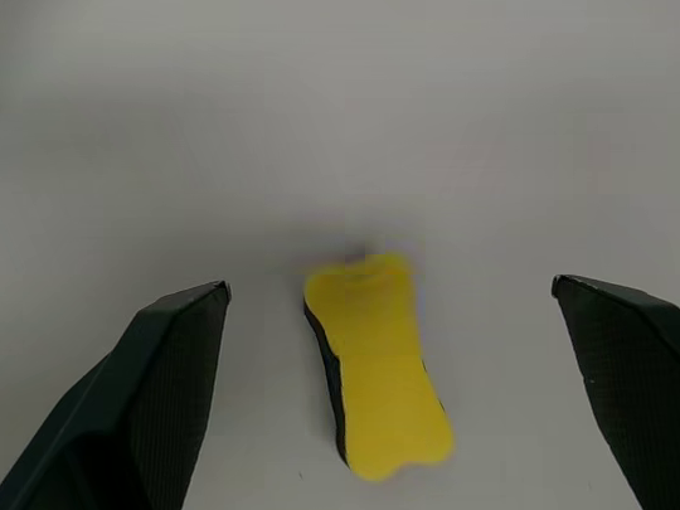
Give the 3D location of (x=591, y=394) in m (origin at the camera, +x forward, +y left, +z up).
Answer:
(0.090, -0.046, -0.025)

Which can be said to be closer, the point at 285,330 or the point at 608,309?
the point at 608,309

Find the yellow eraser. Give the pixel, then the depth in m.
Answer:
(377, 374), 0.160 m

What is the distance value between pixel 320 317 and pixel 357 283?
0.68 inches

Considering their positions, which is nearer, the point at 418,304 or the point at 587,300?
the point at 587,300

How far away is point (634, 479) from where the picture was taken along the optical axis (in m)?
0.077

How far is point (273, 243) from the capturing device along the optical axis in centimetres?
18.0

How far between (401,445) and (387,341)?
0.032m

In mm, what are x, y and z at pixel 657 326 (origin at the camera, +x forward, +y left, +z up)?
(72, -46, -11)

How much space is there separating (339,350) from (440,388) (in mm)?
43

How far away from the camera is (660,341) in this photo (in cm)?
7.0

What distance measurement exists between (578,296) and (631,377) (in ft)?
0.067

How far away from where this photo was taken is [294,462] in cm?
16.5

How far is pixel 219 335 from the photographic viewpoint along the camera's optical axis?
9.7cm

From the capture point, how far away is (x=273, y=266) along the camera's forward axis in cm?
17.9

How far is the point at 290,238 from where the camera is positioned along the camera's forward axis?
0.595 feet

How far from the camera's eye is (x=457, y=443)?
0.172m
